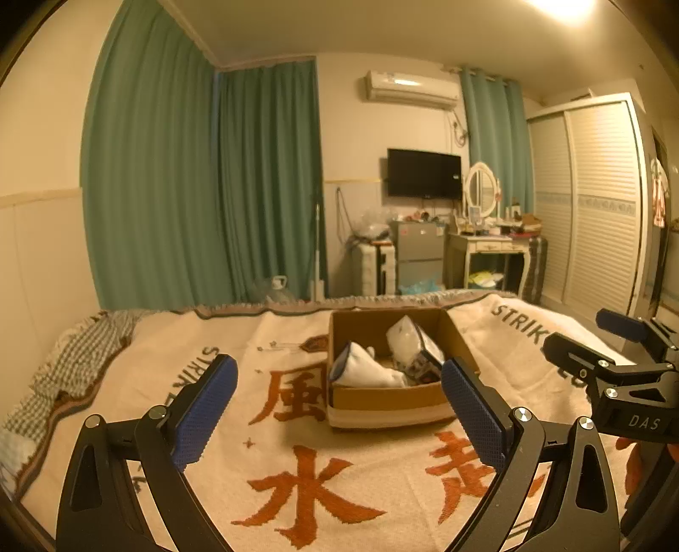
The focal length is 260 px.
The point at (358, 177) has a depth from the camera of 207.8 centimeters.
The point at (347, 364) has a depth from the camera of 30.6 centimeters.
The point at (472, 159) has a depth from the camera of 202.0 centimeters.
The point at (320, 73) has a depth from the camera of 180.2 centimeters.
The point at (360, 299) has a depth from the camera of 75.0 centimeters.
